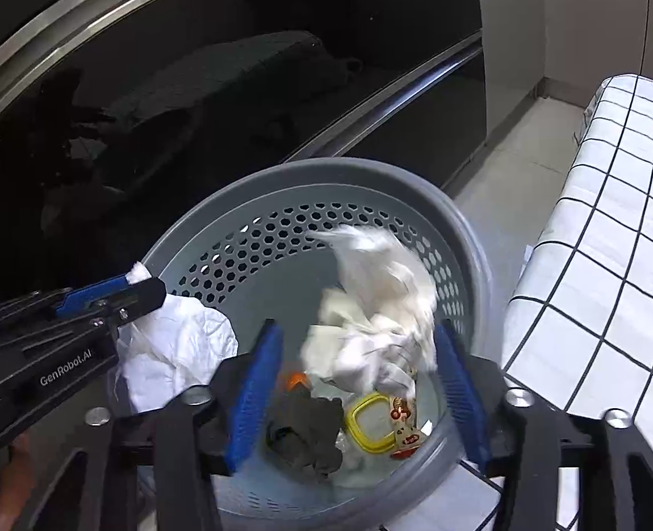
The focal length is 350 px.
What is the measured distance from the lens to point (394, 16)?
15.90 inches

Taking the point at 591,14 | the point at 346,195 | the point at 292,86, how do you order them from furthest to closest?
the point at 591,14 → the point at 292,86 → the point at 346,195

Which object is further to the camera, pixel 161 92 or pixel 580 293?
pixel 161 92

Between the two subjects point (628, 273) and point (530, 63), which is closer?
point (628, 273)

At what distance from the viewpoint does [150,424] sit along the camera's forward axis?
74 mm

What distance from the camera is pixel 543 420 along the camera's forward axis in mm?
63

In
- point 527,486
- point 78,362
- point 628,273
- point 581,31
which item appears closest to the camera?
point 527,486

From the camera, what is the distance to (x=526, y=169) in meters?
0.795

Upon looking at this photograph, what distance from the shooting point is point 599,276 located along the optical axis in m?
0.160

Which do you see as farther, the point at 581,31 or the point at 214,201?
the point at 581,31

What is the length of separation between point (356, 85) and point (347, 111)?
0.129ft

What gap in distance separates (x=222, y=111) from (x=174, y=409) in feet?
1.081

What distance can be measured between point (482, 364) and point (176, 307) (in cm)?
17.0

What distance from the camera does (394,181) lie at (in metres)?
0.225

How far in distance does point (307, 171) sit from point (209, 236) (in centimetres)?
10.3

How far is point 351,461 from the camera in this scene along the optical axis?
13.56 inches

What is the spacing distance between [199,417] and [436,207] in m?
0.173

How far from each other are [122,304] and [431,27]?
0.585 meters

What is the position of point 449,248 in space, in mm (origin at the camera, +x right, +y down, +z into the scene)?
(73, -10, 198)

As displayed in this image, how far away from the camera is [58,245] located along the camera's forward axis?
27.0 cm

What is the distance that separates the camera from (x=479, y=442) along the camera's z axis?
0.218 feet

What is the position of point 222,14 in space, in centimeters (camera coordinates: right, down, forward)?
(-10.9, -24.3, 26.8)

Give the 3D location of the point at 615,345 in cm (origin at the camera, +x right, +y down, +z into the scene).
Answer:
(15.2, 4.6, 13.5)
